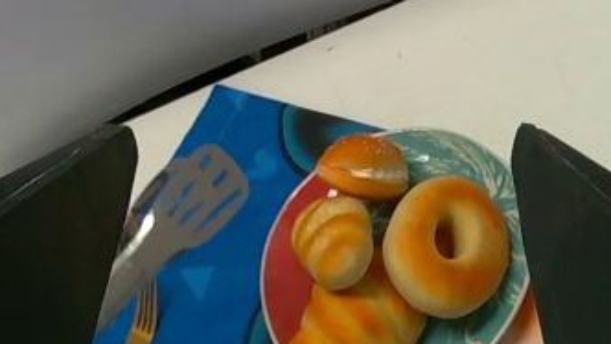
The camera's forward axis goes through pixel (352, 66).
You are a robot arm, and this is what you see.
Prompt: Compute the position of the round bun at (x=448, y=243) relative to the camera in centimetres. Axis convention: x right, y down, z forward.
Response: (6.4, 11.9, 48.2)

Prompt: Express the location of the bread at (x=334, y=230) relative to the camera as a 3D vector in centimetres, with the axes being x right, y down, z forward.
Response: (-1.2, 11.0, 48.2)

